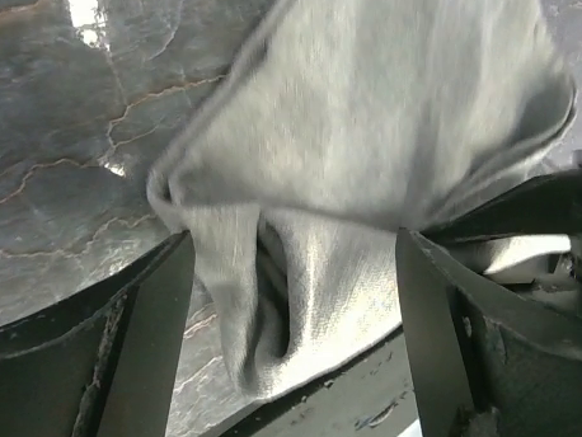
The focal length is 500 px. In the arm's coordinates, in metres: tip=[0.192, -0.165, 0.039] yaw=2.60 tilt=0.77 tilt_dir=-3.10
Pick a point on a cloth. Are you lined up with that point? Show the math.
Cloth: at (400, 87)
Going straight down, the gripper lands at: (237, 203)
Error right in the picture ≈ 0.084 m
Error up in the picture ≈ 0.023 m
Picture right, in the arm's axes = (cos(yaw), sin(yaw)) = (cos(2.60), sin(2.60)) = (-0.857, 0.516)
Picture up, in the arm's axes = (-sin(yaw), cos(yaw)) = (-0.516, -0.857)
Move = error right × picture right + error up × picture up = 0.084 × (-0.857, 0.516) + 0.023 × (-0.516, -0.857) = (-0.084, 0.024) m
New position = tip + move = (0.192, -0.165) + (-0.084, 0.024) = (0.108, -0.141) m
Length of the move = √((-0.084)² + 0.024²) = 0.087 m
Lined up (within 0.02 m)? 0.087 ≥ 0.02, so no
